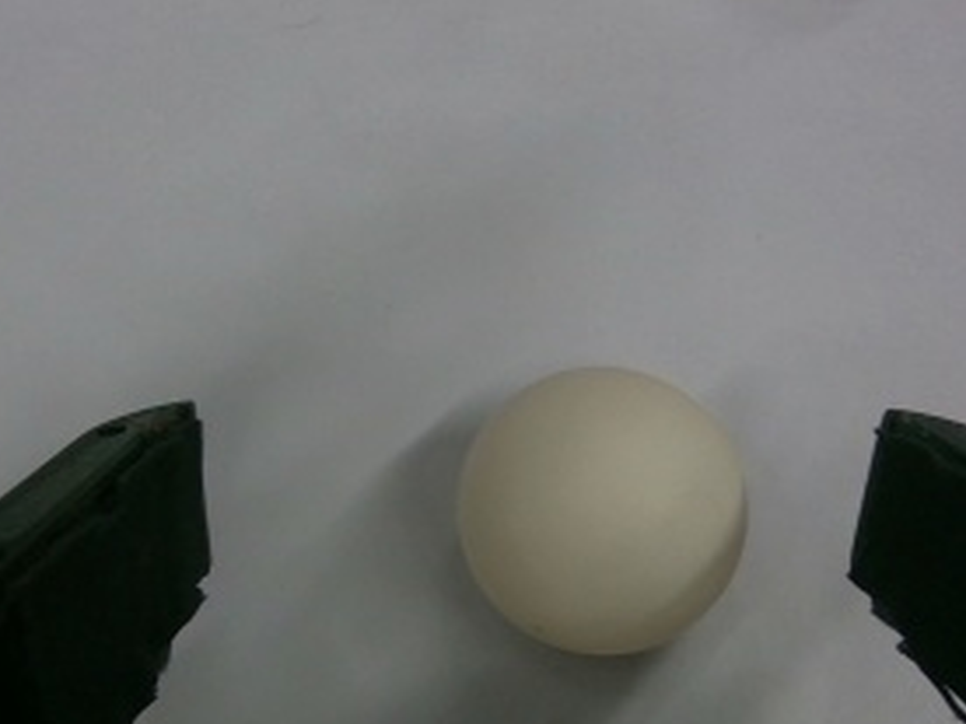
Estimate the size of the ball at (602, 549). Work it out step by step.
Physical size ≈ 3.8 cm
Edge pixels: (602, 368), (602, 652)
Size in pixels = 652 - 368 = 284 px
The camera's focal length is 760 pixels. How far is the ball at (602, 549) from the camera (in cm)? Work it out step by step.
Depth = focal length × physical size / size in pixels = 760 × 3.8 / 284 = 10.2 cm
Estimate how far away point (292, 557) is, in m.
0.123
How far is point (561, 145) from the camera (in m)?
0.155
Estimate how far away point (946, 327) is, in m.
0.148
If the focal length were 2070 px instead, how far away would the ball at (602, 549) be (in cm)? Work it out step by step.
Depth = focal length × physical size / size in pixels = 2070 × 3.8 / 284 = 27.7 cm
